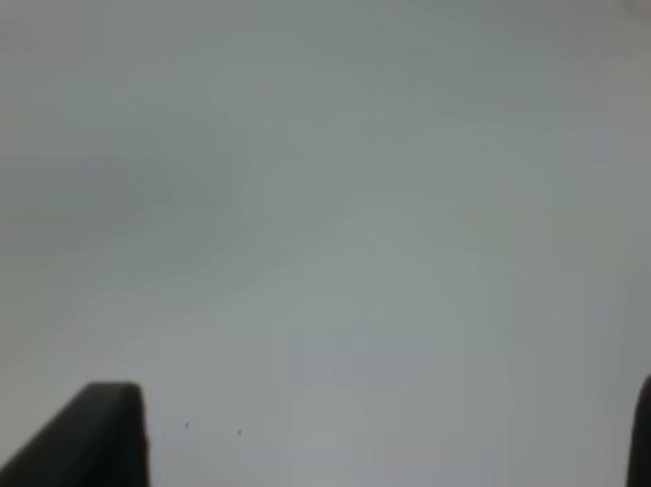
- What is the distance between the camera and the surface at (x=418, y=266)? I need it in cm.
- 39.9 cm
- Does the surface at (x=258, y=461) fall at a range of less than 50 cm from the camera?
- yes
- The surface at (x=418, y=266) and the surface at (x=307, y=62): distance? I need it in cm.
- 9.6 cm
